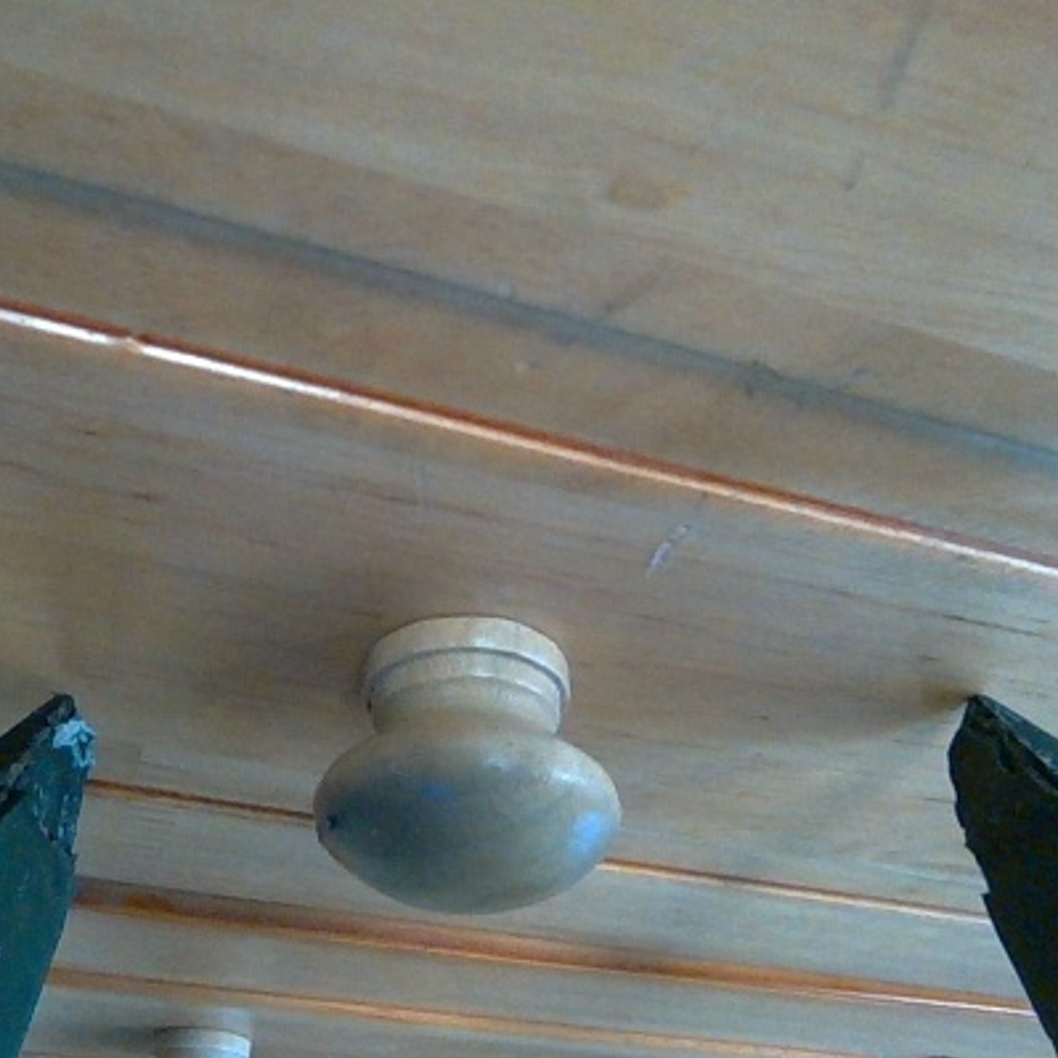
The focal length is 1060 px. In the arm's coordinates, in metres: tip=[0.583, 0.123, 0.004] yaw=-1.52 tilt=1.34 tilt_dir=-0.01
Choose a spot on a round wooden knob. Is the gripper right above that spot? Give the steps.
Round wooden knob: at (468, 788)
Spot straight below the gripper: (498, 722)
Gap right in the picture ≈ -0.008 m
Gap up in the picture ≈ -0.015 m
Picture right, in the arm's axes = (cos(yaw), sin(yaw)) = (cos(-1.52), sin(-1.52)) = (0.051, -0.999)
Picture up, in the arm's axes = (-sin(yaw), cos(yaw)) = (0.999, 0.051)
Move = gap right × picture right + gap up × picture up = -0.008 × (0.051, -0.999) + (-0.015) × (0.999, 0.051) = (-0.015, 0.007) m
New position = tip + move = (0.583, 0.123) + (-0.015, 0.007) = (0.568, 0.130) m
Length of the move = √((-0.015)² + 0.007²) = 0.017 m
Lined up (within 0.02 m)? 0.017 < 0.02, so yes
